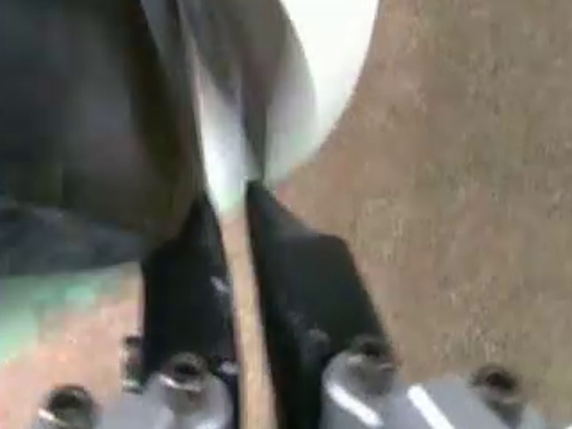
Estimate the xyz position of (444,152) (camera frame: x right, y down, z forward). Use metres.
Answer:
(0.111, -0.034, 0.447)

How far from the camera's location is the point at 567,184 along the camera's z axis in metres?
0.412

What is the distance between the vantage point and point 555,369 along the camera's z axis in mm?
400

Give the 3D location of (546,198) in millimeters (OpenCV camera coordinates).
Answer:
(166, -8, 416)

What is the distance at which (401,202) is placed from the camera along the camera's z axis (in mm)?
455

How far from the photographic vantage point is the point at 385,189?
0.461 metres

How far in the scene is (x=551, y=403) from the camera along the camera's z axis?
0.398 meters

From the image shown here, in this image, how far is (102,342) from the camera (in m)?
0.552

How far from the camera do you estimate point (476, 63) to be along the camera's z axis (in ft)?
1.463

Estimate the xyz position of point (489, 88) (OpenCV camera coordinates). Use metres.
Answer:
(0.139, -0.067, 0.440)

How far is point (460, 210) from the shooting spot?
1.432 ft

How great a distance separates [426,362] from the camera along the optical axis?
0.431m

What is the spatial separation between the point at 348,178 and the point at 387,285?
0.070 m
